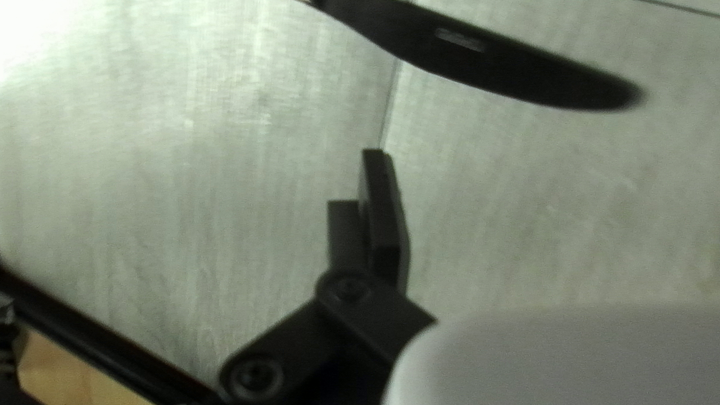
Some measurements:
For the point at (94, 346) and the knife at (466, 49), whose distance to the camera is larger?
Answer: point at (94, 346)
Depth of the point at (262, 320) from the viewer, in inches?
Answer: 14.2
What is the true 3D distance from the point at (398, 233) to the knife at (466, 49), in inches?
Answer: 5.3
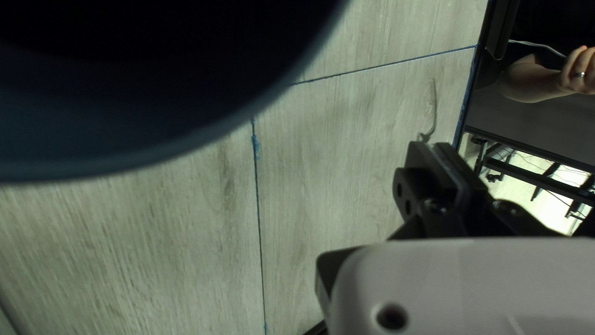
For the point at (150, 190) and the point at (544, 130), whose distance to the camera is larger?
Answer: point at (544, 130)
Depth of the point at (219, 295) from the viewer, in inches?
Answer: 10.8
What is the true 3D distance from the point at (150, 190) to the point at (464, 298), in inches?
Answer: 7.2
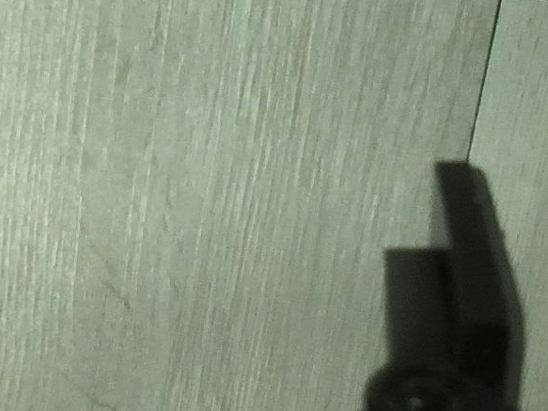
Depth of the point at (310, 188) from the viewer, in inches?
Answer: 17.4
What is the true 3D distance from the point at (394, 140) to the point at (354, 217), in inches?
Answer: 1.5
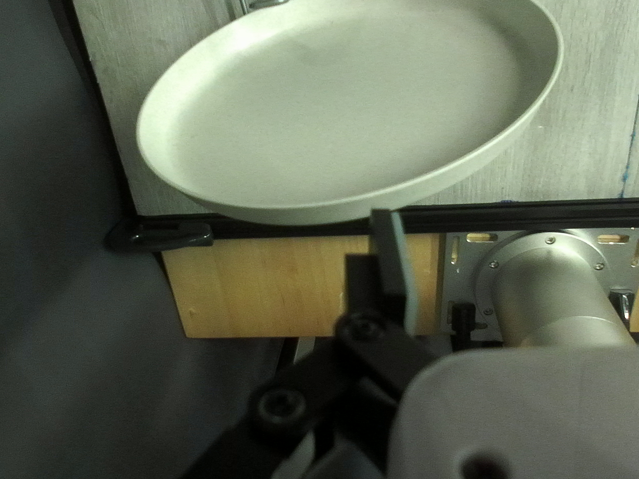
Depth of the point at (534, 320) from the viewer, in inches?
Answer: 15.8
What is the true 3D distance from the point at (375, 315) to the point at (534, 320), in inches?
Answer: 13.2
